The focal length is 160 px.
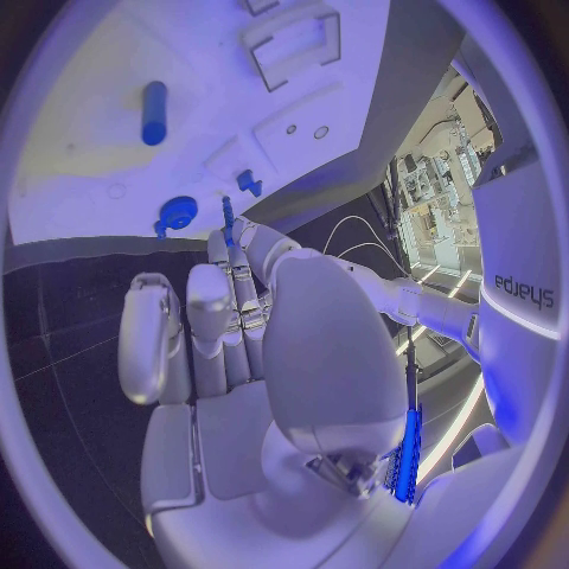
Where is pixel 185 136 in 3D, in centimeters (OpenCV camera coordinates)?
(-9.1, -11.6, 11.6)

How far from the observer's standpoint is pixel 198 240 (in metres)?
0.363

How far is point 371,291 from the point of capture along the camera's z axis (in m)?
0.376

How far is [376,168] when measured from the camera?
0.379 metres

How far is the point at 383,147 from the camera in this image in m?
0.271

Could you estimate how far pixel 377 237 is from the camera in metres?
0.630

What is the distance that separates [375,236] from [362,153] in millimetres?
448

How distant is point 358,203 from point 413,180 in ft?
10.044

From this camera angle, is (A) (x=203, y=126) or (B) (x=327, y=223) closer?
(A) (x=203, y=126)

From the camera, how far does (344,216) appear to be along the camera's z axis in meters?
0.640

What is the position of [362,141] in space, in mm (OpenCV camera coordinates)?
(158, -217, 233)

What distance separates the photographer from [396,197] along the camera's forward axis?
1.783 ft

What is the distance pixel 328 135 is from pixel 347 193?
375 millimetres

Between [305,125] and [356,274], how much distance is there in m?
0.293

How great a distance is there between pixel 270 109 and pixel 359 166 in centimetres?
31.0

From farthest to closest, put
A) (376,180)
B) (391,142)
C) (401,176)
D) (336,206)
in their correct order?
(401,176)
(336,206)
(376,180)
(391,142)

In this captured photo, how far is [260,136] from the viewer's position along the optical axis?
160mm

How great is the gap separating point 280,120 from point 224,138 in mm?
65

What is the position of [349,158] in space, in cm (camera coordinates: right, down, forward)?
(15.0, -21.4, 28.1)

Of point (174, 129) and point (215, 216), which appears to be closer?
point (174, 129)

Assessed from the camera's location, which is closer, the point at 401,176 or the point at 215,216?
the point at 215,216

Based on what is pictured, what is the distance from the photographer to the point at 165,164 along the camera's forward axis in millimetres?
129

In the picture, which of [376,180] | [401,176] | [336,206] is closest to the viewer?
[376,180]
